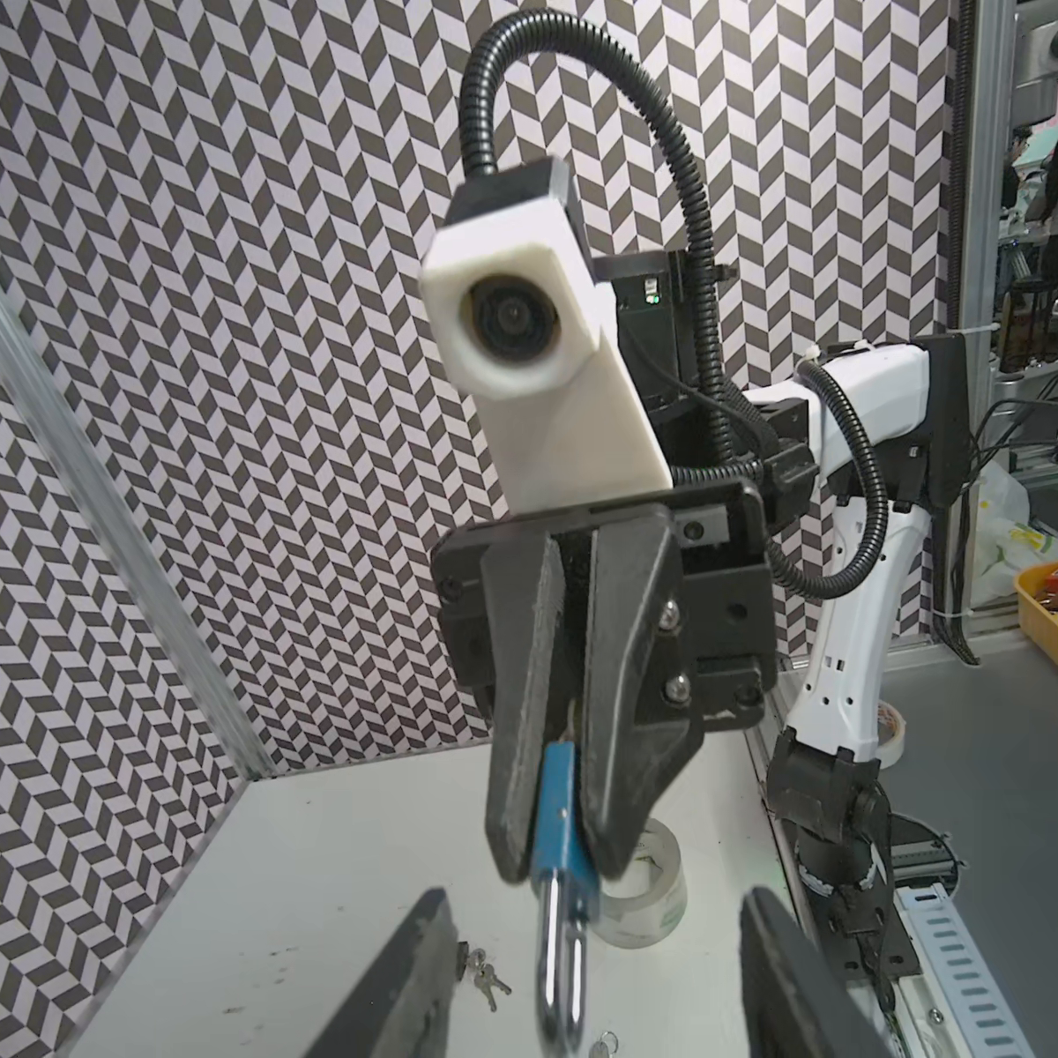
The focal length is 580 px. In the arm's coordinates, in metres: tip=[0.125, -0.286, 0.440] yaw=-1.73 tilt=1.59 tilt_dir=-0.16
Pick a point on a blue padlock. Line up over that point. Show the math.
Blue padlock: at (557, 805)
Where the gripper would land: below the image
Offset right in the image ≈ -0.004 m
Offset up in the image ≈ 0.022 m
Image right, in the arm's axes = (cos(yaw), sin(yaw)) = (cos(-1.73), sin(-1.73)) = (-0.159, -0.987)
Image up, in the arm's axes = (-sin(yaw), cos(yaw)) = (0.987, -0.159)
Move = offset right × image right + offset up × image up = -0.004 × (-0.159, -0.987) + 0.022 × (0.987, -0.159) = (0.022, 0.000) m
New position = tip + move = (0.125, -0.286) + (0.022, 0.000) = (0.147, -0.286) m
Distance to move = √(0.022² + 0.000²) = 0.022 m
Lined up before the move (within 0.02 m)? 0.022 ≥ 0.02, so no
